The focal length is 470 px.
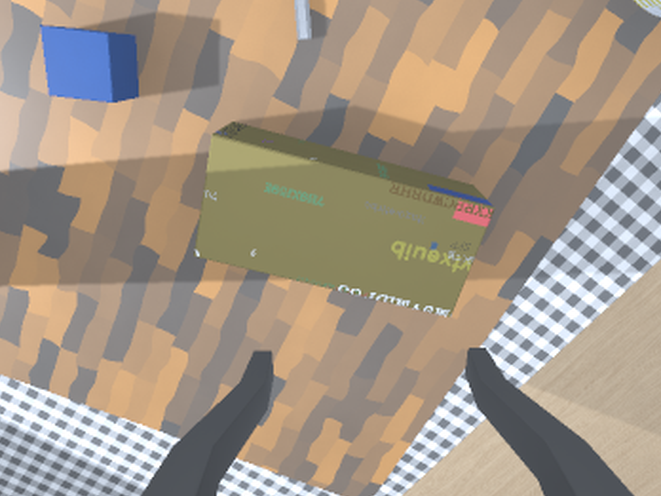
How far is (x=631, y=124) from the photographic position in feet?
0.77

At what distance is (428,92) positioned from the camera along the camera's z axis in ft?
0.76

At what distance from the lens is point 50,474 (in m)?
0.34

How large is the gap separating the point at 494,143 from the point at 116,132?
0.19m

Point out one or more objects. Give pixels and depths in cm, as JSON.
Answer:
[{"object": "block", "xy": [90, 63], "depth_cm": 20.5}, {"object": "box", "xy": [339, 219], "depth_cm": 21.5}]

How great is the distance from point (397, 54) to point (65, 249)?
211 millimetres

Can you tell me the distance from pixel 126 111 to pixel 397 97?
0.14 meters

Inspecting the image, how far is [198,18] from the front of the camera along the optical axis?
0.731 feet

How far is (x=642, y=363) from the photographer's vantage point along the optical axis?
1.35 m

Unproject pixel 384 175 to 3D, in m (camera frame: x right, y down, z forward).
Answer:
(0.025, -0.033, 0.214)

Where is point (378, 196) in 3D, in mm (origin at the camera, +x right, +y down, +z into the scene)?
(22, -23, 210)

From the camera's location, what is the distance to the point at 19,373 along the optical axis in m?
0.31

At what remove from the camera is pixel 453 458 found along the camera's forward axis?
4.970ft

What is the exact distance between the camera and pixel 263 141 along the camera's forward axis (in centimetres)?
21.5

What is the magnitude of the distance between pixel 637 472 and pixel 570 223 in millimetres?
1699
